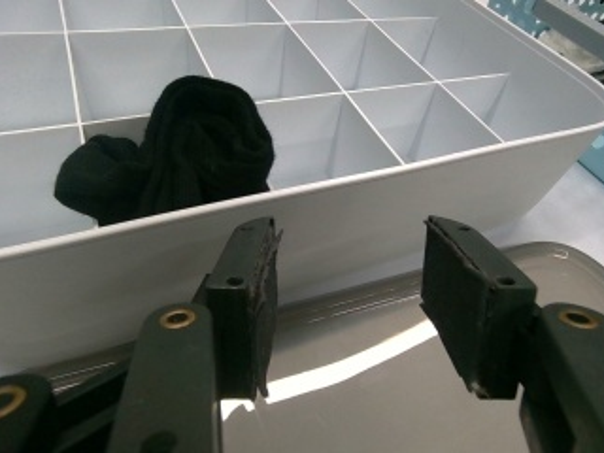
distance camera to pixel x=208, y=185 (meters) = 0.142
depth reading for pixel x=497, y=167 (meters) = 0.169
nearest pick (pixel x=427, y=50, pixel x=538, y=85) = pixel x=538, y=85
